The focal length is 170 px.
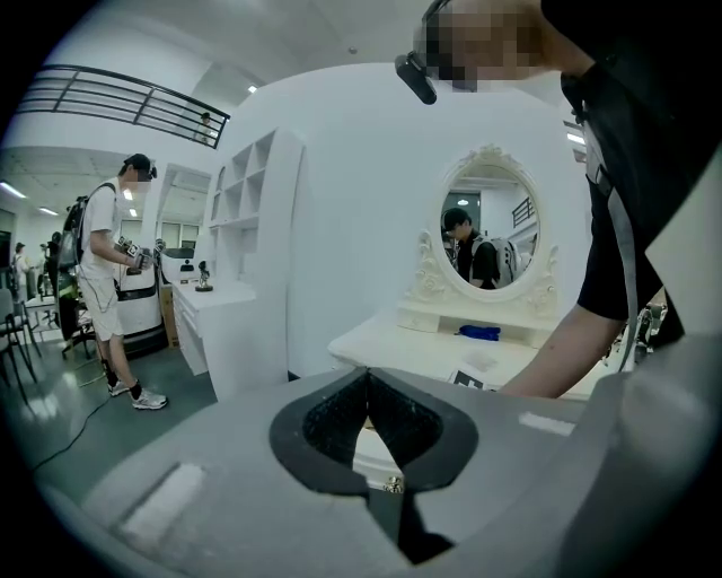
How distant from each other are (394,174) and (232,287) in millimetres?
1327

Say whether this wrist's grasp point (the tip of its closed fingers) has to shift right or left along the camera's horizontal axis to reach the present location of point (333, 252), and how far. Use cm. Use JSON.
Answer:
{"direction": "left", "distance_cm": 18.4}

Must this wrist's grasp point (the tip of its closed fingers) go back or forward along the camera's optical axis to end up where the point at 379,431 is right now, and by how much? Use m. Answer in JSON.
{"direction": "back", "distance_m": 0.025}

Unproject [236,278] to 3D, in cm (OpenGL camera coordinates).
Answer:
(-119.4, 5.2, -138.2)

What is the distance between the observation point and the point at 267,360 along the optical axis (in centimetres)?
104.5

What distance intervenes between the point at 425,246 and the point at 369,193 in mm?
420

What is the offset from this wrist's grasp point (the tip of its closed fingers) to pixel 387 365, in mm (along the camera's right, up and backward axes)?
(53, -154, -296)

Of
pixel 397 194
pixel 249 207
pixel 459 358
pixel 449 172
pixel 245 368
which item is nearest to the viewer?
pixel 459 358

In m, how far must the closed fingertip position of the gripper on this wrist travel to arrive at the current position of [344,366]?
0.43

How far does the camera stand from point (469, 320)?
0.63 metres

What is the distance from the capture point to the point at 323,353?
1.07 metres

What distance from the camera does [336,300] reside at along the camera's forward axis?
985 millimetres

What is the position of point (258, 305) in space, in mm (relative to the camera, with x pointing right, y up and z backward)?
(-653, -135, -960)

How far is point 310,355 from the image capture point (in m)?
1.12

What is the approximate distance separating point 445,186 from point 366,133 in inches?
23.90

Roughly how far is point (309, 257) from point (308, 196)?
416 millimetres

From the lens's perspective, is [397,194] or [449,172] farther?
[397,194]

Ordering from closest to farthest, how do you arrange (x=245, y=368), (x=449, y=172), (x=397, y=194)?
(x=449, y=172), (x=397, y=194), (x=245, y=368)

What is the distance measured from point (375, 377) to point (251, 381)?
1262 mm

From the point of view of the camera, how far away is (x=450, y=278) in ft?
2.25

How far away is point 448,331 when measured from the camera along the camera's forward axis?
658 mm

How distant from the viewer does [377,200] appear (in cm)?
83.2

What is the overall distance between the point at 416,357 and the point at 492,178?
0.84 metres

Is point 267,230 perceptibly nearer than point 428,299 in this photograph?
No

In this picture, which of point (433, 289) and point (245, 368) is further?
point (245, 368)

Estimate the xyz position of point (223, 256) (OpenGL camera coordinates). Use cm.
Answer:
(-122.0, 23.6, -123.5)

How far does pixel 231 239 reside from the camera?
1281 millimetres
